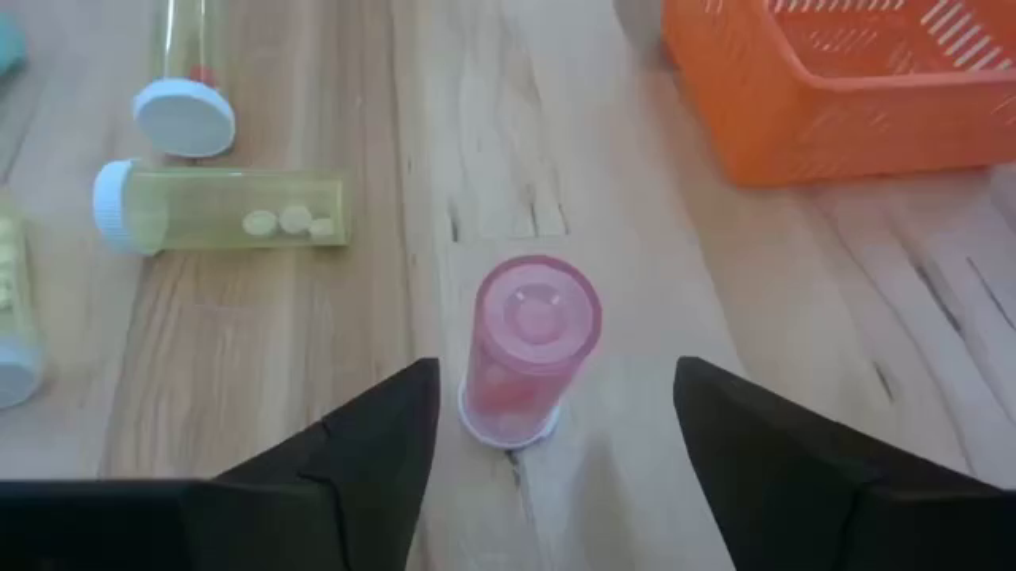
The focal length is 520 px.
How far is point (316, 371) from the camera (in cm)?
14.2
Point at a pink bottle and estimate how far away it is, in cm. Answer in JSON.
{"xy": [529, 349], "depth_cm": 9.2}
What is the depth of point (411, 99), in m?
0.19
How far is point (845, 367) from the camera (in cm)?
15.9
